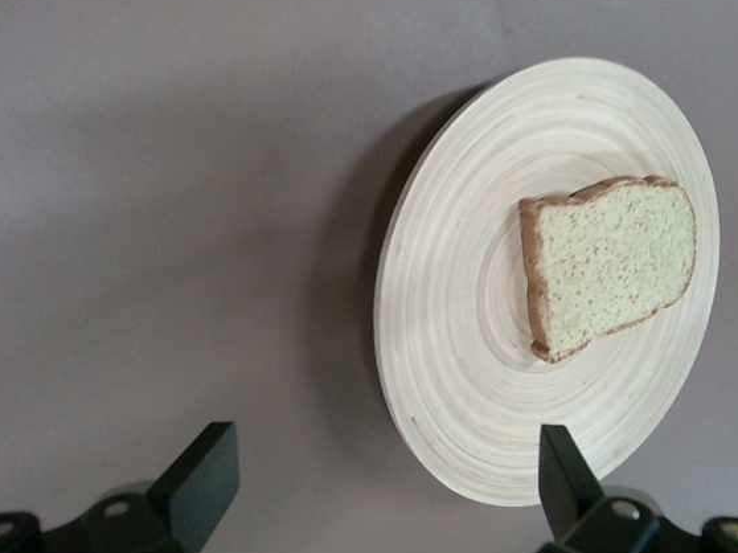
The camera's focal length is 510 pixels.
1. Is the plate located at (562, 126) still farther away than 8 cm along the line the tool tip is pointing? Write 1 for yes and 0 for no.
1
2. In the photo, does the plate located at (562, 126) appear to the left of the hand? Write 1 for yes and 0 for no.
0
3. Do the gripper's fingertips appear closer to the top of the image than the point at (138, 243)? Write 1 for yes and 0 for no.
0
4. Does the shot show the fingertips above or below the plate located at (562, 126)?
below
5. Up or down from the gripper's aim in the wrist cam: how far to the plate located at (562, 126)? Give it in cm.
13.5 cm up
